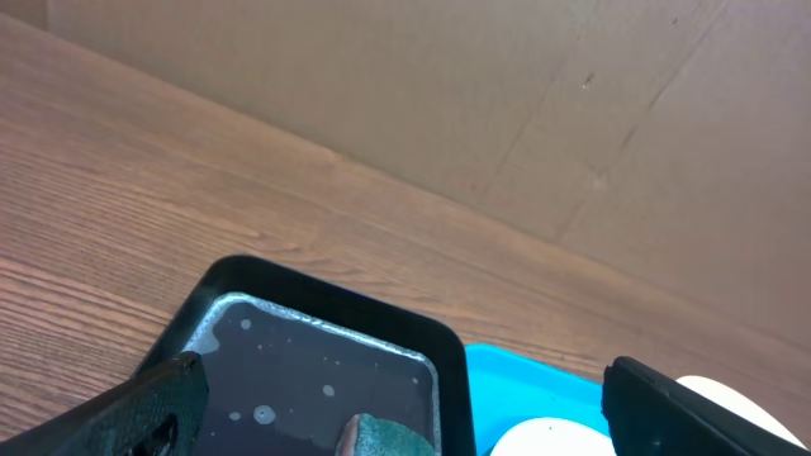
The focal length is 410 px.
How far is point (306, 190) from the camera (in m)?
0.478
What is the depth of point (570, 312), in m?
0.502
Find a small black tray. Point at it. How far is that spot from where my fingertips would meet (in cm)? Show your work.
Where the fingertips would meet: pixel (403, 374), depth ≈ 9.5 cm
Small black tray: pixel (288, 322), depth ≈ 30.0 cm
Ahead = object depth − fingertip depth = 30.0 − 9.5 = 20.5 cm
Right of the fingertips ≈ -8.6 cm
Down from the fingertips ≈ 3.5 cm
Total distance = √(ahead² + right² + down²) = √(20.5² + (-8.6)² + 3.5²) = 22.5 cm
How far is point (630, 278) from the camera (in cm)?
67.4
